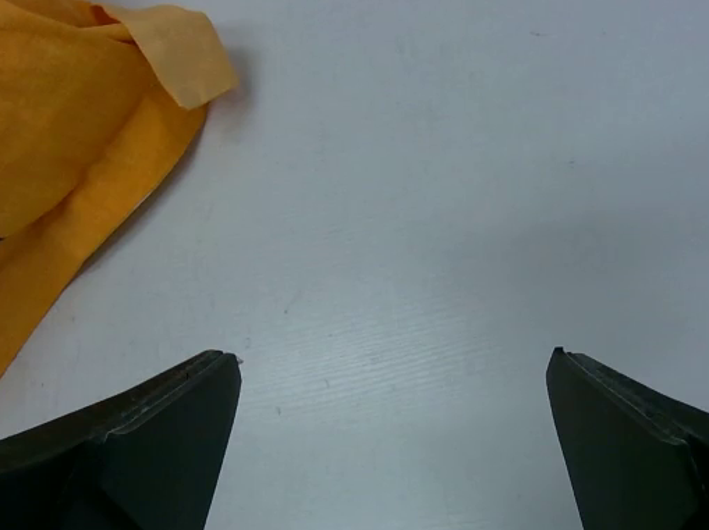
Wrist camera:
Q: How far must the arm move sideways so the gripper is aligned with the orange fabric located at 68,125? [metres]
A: Left by 0.205 m
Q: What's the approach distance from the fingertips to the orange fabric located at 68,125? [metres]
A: 0.221 m
